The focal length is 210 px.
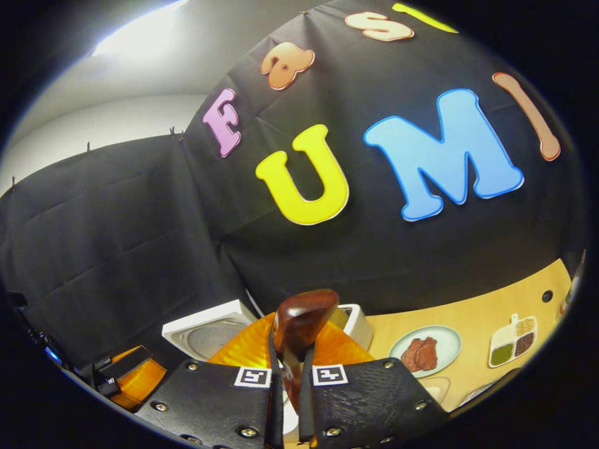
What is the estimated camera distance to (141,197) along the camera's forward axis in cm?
91.6

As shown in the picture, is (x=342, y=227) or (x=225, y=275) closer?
(x=342, y=227)

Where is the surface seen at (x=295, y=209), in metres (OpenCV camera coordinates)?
(-0.013, -0.056, 0.648)

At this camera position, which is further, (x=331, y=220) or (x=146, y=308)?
(x=146, y=308)

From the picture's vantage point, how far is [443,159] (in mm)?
347

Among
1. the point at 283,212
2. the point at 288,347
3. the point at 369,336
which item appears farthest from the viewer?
the point at 283,212

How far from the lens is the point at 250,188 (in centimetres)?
72.8

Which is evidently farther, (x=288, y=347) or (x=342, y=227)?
(x=342, y=227)

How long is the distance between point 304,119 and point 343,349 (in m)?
0.621

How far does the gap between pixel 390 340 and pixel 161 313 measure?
1.165 m

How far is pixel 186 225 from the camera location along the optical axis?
864 mm

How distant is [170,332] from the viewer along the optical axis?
30.7cm

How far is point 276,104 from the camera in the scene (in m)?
0.562

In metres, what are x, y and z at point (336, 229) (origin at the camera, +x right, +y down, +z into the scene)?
(0.111, 0.016, 0.589)

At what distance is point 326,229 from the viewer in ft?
2.000

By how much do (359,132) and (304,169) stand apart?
21.0 cm

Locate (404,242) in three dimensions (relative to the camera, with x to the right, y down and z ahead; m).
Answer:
(0.278, 0.052, 0.480)

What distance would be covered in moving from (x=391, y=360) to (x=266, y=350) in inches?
2.48

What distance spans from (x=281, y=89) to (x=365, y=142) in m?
0.363

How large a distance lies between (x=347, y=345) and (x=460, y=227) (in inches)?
18.41

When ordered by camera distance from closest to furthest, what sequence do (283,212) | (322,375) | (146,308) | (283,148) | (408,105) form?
1. (322,375)
2. (408,105)
3. (283,148)
4. (283,212)
5. (146,308)

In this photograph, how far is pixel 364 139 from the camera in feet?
1.483

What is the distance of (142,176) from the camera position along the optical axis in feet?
3.081
